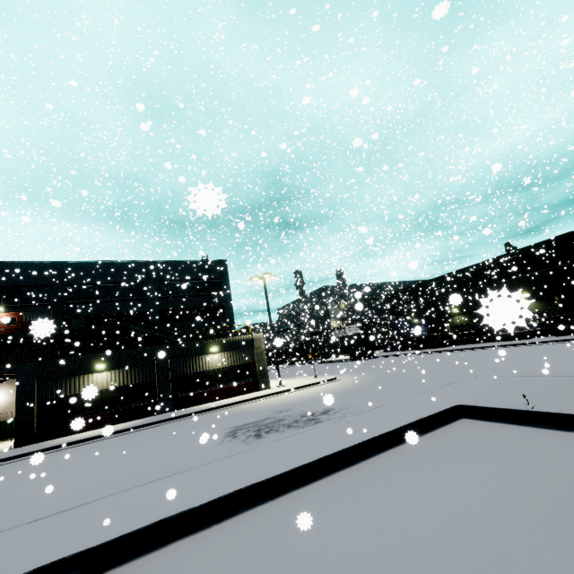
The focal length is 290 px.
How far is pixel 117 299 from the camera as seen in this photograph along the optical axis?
29.1 m

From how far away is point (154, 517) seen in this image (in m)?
5.88

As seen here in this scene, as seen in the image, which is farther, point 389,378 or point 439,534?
point 389,378

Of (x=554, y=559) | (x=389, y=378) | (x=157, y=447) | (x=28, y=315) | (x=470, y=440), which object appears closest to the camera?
(x=554, y=559)

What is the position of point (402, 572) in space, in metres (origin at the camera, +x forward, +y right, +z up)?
(4.05, 1.63, -4.03)

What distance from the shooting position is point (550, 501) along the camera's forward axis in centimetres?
498

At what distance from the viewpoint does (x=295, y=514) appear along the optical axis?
5938mm

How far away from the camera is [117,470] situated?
10.3 metres

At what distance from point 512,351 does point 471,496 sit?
77.7 ft

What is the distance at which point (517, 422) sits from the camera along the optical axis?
8.77m

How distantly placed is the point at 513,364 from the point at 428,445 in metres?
13.5

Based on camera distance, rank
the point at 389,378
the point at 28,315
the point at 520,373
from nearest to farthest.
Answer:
1. the point at 520,373
2. the point at 389,378
3. the point at 28,315

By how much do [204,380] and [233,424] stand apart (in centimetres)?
969

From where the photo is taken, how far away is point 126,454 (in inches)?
487

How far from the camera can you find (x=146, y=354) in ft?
67.7

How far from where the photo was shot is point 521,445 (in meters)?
7.25

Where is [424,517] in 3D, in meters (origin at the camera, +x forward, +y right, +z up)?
(5.11, 2.45, -4.11)

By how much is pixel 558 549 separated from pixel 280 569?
390cm

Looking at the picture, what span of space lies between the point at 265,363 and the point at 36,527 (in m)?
19.6

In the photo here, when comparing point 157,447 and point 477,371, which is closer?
point 157,447

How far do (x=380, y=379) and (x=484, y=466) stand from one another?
1462 centimetres

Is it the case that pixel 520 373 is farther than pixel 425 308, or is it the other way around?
pixel 425 308

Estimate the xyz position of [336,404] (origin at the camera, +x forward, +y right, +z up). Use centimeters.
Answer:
(1507, 261, -615)
